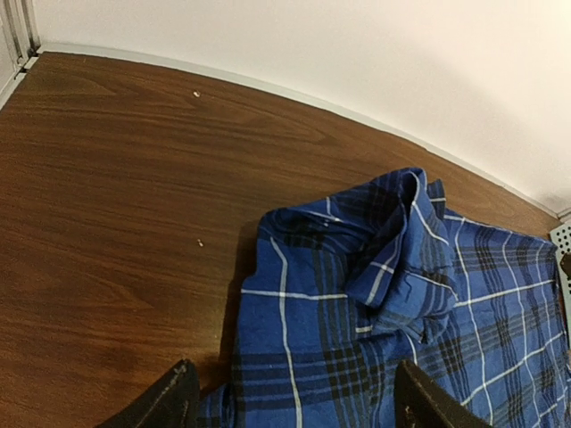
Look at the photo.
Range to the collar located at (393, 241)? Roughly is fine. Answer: 0.22 m
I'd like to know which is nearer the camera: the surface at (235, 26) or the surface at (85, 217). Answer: The surface at (85, 217)
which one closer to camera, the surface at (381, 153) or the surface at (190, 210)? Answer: The surface at (190, 210)
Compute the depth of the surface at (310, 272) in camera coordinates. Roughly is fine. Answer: 0.23 m
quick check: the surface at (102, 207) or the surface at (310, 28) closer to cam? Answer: The surface at (102, 207)
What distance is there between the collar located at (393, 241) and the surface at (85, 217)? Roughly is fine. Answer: 0.24 m
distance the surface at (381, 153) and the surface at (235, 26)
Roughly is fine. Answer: 0.22 m
